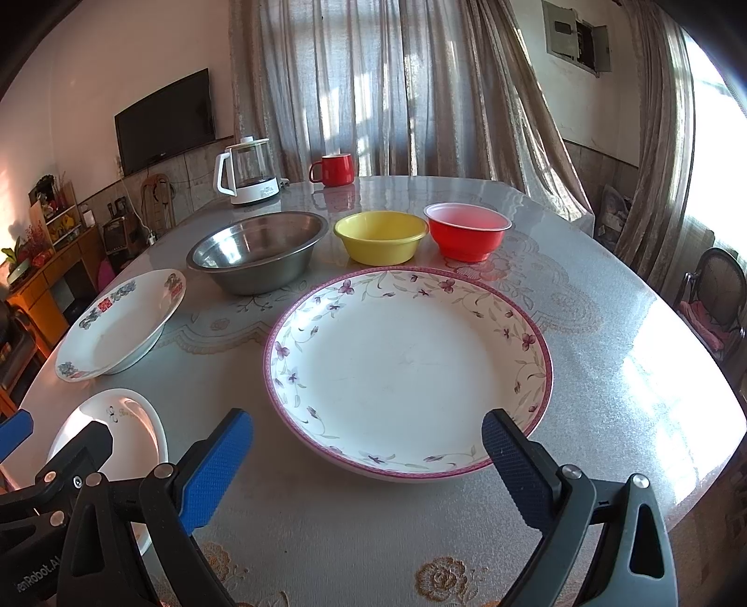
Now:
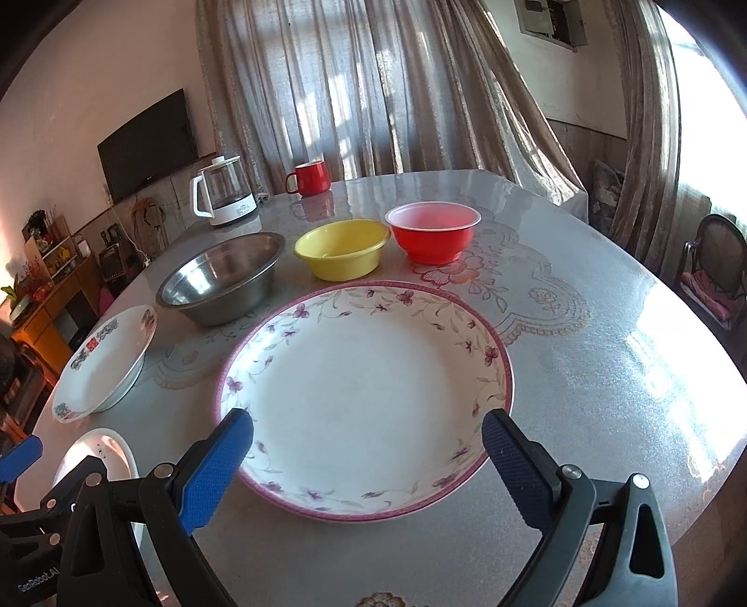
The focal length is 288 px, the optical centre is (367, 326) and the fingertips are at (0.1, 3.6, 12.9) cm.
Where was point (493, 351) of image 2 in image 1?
[530, 338]
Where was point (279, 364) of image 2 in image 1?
[325, 335]
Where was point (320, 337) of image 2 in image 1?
[366, 313]
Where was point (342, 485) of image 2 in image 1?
[402, 450]
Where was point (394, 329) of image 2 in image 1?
[437, 312]
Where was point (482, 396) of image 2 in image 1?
[522, 375]
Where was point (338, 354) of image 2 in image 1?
[384, 330]
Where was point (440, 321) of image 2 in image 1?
[480, 310]
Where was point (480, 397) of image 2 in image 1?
[520, 376]
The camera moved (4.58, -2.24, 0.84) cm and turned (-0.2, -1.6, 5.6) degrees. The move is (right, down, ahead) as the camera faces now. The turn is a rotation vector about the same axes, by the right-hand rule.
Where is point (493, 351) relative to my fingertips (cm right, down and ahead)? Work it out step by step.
Match in image 1: (530, 338)
Lens distortion: too large to triangulate
Estimated depth ≈ 18.9 cm
Right of the camera ≈ 8.9 cm
Down from the camera ≈ 1.8 cm
From the fingertips = (right, down, depth) - fingertips = (8.9, 1.8, 18.9) - (0.1, 3.6, 12.9) = (8.8, -1.8, 6.0) cm
Is that point where the fingertips would close? no
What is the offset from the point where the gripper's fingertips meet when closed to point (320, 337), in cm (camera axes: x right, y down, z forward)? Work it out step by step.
Match in image 1: (366, 313)
Lens distortion: small
With the camera's turn undone = (366, 313) rotated by (0.2, 1.6, -5.6) degrees = (373, 312)
Shift in x = 373 - 320 = 53 px
Pixels from centre = 373 - 367 = 6 px
Depth = (focal length · move right - pixels from centre · move ahead) / shift = (288 · 4.58 - 6 · 0.84) / 53 = (1319.04 - 5.04) / 53 = 1314 / 53 = 24.8 cm
Right of the camera = (x - centre x) · depth / focal length = (320 - 367) · 24.8 / 288 = -4.0 cm
Down from the camera = (y - centre y) · depth / focal length = (337 - 326) · 24.8 / 288 = 0.9 cm
From the fingertips = (right, down, depth) - fingertips = (-4.0, 0.9, 24.8) - (0.1, 3.6, 12.9) = (-4.1, -2.7, 11.9) cm
Is that point where the fingertips would close? no
